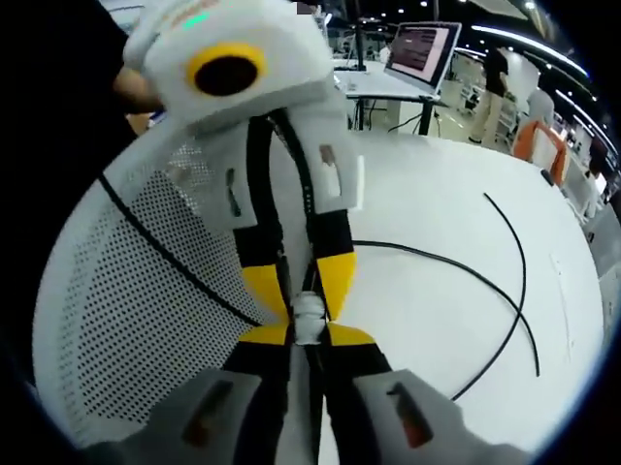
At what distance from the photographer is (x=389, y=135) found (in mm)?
506

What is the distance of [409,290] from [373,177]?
0.235 meters

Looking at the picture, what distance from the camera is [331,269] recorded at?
105mm

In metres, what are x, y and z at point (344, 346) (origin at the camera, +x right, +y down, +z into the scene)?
(0.016, 0.052, 0.085)

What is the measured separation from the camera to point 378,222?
1.035 feet

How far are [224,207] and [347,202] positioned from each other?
6.4 cm

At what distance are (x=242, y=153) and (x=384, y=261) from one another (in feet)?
0.785

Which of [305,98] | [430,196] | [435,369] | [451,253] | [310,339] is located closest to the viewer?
[305,98]

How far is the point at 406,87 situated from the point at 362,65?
3.274ft

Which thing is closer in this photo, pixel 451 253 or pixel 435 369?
pixel 435 369

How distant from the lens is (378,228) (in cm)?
30.8

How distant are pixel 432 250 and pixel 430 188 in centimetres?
15.6

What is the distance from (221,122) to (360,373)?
5.07 inches

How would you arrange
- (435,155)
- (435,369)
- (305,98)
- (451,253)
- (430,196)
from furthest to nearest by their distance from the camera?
1. (435,155)
2. (430,196)
3. (451,253)
4. (435,369)
5. (305,98)

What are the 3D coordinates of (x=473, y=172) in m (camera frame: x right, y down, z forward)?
(0.432, -0.164, 0.396)

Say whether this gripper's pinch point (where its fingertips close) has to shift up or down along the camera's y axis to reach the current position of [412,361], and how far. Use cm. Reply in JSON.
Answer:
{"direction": "down", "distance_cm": 8.9}

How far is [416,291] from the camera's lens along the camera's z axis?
241 millimetres

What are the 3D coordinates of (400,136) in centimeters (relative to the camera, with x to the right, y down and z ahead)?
(25.9, -28.6, 50.3)

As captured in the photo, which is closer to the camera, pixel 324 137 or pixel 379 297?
pixel 324 137

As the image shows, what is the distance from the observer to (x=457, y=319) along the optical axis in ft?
0.682

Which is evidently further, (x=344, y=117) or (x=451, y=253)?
(x=451, y=253)

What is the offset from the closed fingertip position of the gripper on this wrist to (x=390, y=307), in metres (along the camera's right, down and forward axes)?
(0.097, 0.030, 0.107)

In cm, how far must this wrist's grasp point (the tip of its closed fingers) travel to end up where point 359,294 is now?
13.6

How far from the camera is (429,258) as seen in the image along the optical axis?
0.882ft

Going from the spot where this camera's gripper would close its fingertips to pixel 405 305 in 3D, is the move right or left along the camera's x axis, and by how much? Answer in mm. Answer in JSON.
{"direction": "right", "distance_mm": 117}

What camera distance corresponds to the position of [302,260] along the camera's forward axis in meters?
0.284

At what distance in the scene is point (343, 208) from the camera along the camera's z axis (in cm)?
9.8
